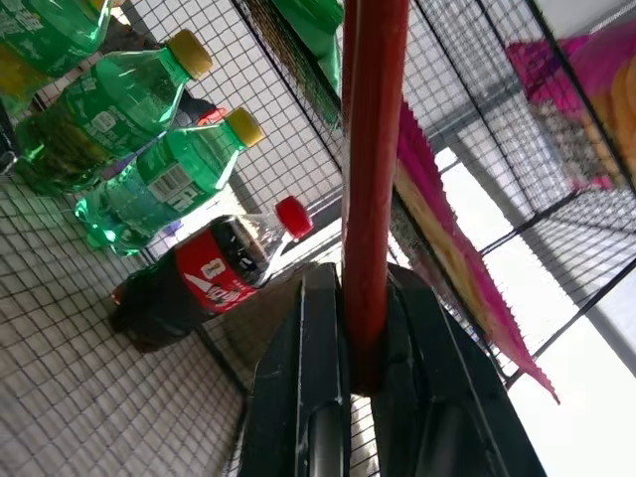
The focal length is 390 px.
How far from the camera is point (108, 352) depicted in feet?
0.862

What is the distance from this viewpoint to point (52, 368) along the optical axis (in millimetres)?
214

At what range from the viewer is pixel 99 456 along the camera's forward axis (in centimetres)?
20.9

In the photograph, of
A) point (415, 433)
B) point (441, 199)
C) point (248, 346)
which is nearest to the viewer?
point (415, 433)

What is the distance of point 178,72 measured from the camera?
267 mm

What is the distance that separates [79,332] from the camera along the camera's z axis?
0.816ft

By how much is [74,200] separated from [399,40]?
1.109 ft

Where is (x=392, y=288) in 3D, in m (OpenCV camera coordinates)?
(0.016, 0.011, 0.081)

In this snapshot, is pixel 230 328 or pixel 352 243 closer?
pixel 352 243

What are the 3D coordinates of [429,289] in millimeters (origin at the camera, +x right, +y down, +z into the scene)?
(24, 11, 80)

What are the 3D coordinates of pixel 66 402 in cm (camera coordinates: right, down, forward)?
(-13.3, 9.0, 21.0)

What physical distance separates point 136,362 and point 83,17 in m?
0.229

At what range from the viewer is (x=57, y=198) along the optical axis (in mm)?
303

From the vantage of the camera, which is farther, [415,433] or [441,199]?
[441,199]

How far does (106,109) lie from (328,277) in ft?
0.794

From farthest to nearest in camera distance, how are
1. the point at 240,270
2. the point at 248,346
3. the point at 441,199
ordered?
the point at 248,346
the point at 240,270
the point at 441,199

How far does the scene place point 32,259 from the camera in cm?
24.6

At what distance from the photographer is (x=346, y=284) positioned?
0.232 ft

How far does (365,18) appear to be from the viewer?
0.197ft

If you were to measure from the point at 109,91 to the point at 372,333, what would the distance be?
26.0 cm

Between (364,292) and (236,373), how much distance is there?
365 mm

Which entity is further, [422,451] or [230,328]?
[230,328]
